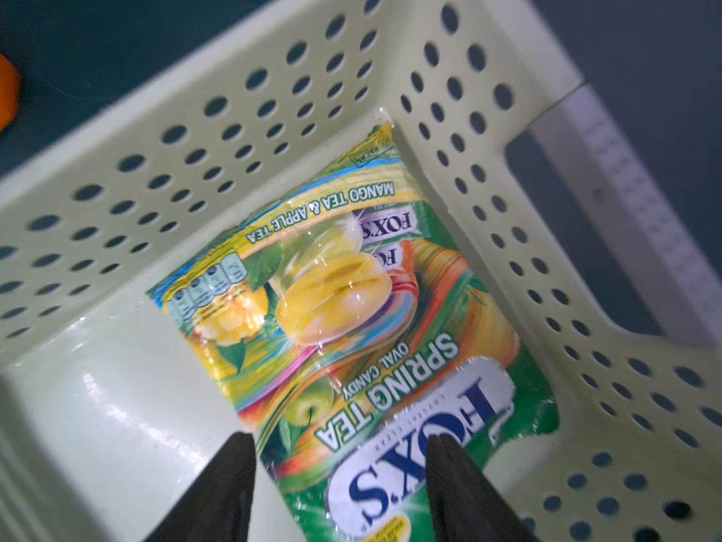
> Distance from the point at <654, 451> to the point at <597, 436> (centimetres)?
Approximately 2.1 cm
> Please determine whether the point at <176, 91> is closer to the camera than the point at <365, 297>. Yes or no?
Yes
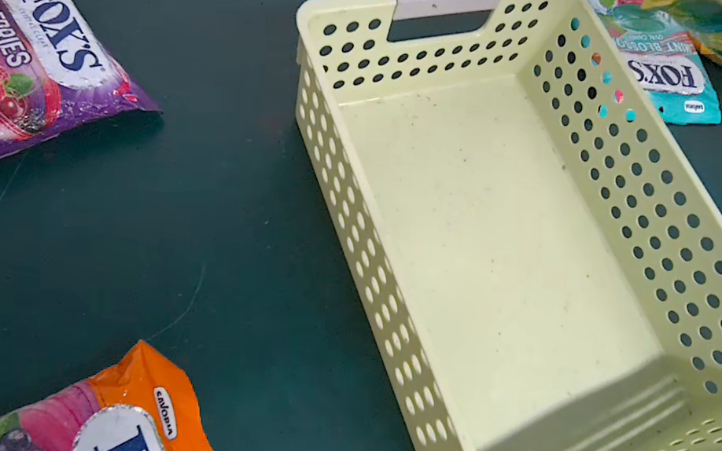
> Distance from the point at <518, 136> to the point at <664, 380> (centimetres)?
Approximately 18.2 cm
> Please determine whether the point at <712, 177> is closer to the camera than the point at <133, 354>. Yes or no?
No
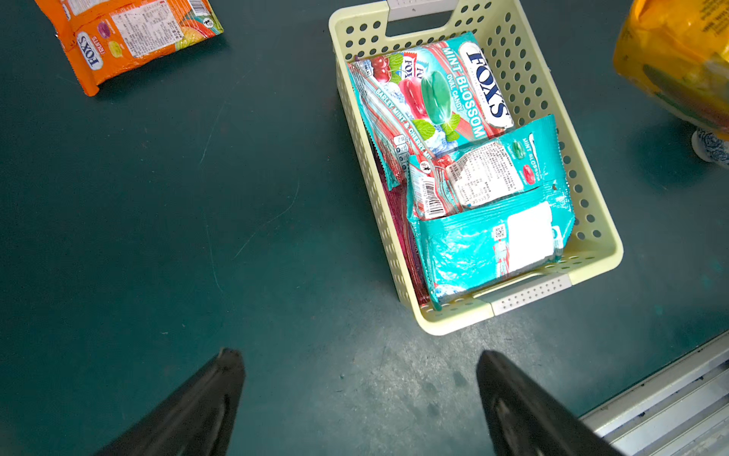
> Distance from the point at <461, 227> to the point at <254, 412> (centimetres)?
Approximately 26.0 cm
